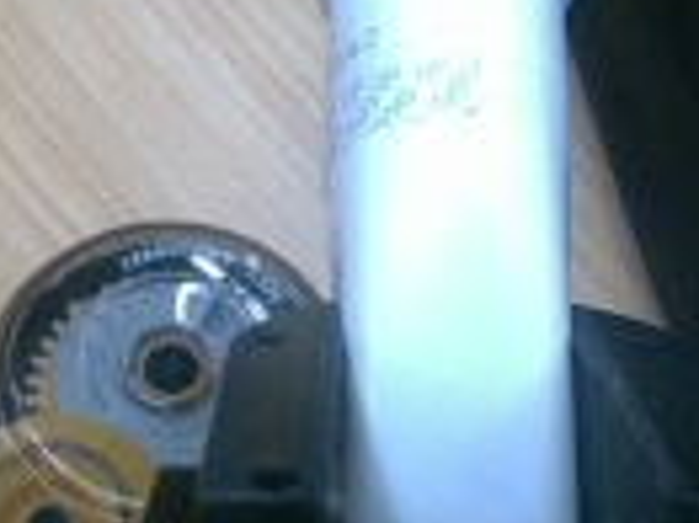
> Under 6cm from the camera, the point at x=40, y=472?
No
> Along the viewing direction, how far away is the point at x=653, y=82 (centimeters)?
About 16.0cm
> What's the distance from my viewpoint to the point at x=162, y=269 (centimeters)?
About 16.6cm
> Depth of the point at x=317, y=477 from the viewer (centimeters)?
About 7.8cm
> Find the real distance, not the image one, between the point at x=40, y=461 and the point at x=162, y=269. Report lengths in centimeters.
About 3.3cm
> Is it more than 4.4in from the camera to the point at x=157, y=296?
Yes
